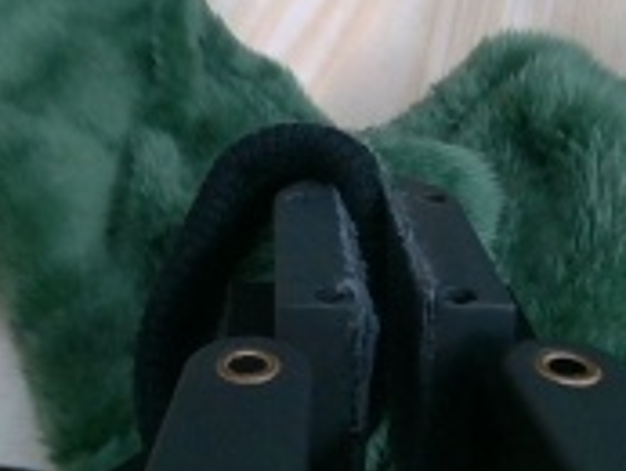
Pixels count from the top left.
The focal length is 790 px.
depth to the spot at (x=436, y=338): 7.7 cm
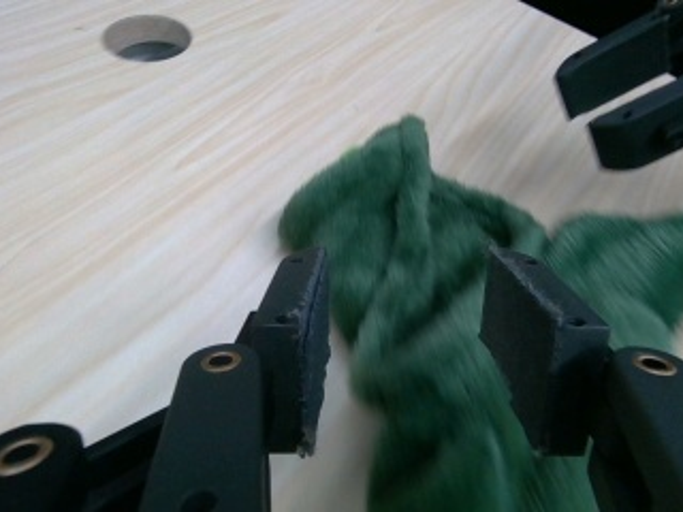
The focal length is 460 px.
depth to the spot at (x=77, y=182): 21.7 cm
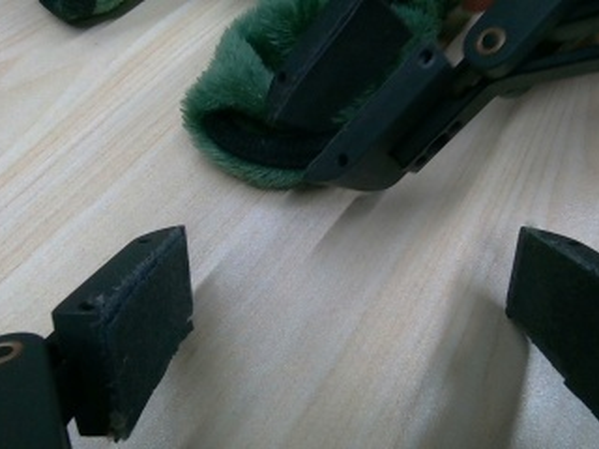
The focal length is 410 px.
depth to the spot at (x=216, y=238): 11.4 cm
